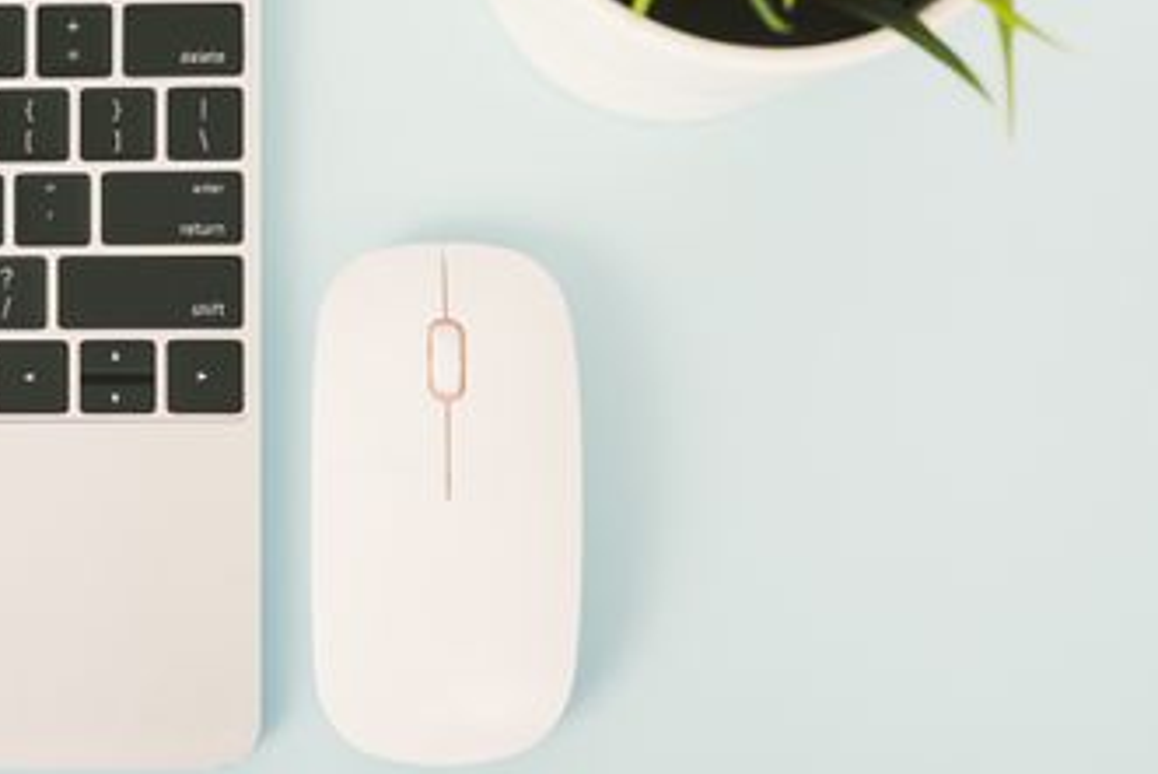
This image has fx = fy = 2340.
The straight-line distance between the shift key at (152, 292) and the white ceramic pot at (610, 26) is 12.8 cm.
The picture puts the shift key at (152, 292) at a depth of 52.1 cm.
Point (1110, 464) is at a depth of 53.2 cm.
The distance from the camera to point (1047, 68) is 53.5 cm.
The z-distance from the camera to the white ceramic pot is 45.0 cm.
